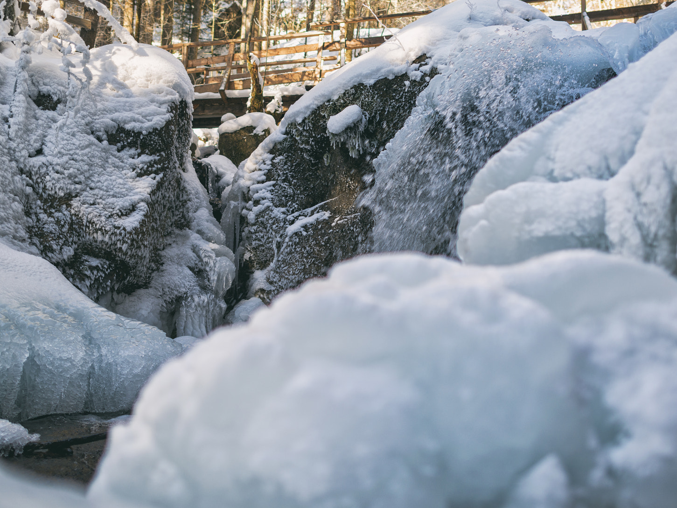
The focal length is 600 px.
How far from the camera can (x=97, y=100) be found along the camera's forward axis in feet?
20.7

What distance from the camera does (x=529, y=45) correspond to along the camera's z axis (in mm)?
5152

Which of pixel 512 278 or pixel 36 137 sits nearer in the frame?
pixel 512 278

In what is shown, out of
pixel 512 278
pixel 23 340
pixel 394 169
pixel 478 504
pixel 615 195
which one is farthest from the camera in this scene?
pixel 394 169

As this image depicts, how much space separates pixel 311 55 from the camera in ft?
65.8

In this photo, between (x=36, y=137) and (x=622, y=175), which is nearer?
(x=622, y=175)

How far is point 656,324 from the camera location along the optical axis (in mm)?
1132

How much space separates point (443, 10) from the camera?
648 centimetres

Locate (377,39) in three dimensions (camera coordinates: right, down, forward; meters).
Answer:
(0.78, -4.31, 11.87)

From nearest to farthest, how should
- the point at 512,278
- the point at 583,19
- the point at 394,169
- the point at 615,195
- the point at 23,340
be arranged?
the point at 512,278
the point at 615,195
the point at 23,340
the point at 394,169
the point at 583,19

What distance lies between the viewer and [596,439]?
1.07 meters

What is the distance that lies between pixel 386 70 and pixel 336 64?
721cm

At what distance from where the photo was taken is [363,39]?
38.8ft

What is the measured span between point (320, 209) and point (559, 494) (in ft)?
18.7

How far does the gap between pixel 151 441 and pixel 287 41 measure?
24.4m

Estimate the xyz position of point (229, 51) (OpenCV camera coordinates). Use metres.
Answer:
(-2.46, -4.60, 13.49)

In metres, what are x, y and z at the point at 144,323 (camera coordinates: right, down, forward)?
(-1.84, 0.65, 5.82)

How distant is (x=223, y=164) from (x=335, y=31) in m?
7.11

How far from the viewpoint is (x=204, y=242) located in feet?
23.0

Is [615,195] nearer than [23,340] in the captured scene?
Yes

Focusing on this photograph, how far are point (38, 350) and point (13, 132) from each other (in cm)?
298

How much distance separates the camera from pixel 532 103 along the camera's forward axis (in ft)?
16.3

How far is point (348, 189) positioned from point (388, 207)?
0.71m
